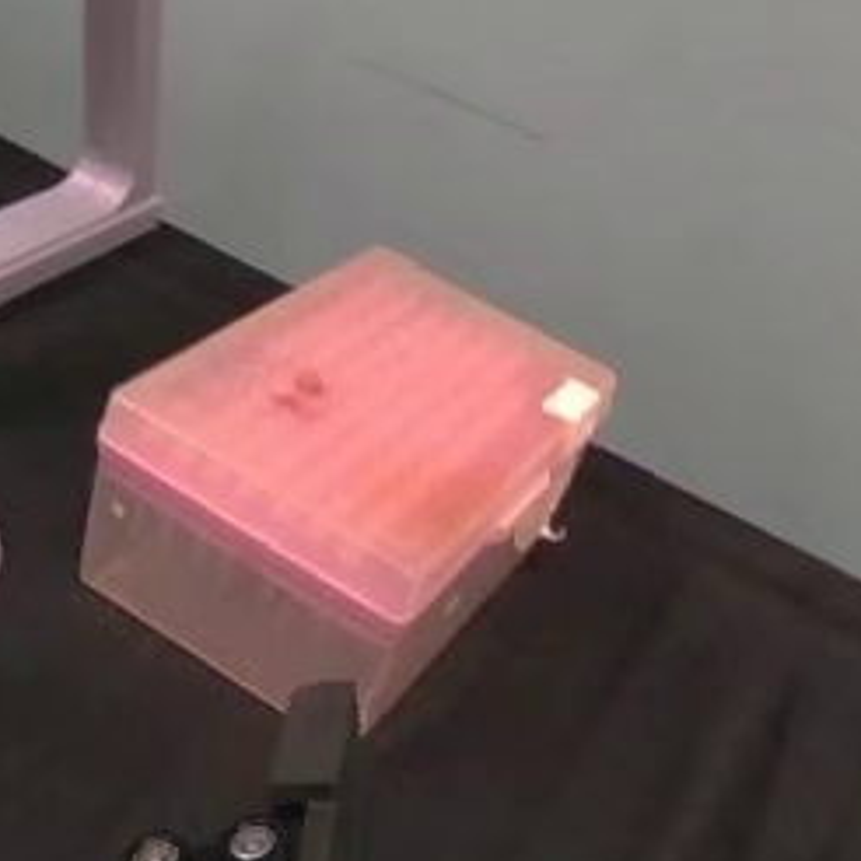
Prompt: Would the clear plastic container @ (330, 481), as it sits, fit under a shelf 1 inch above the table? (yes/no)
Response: No

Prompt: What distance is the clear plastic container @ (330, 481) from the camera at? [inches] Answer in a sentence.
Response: The camera's distance to the clear plastic container @ (330, 481) comes out to 11.8 inches.

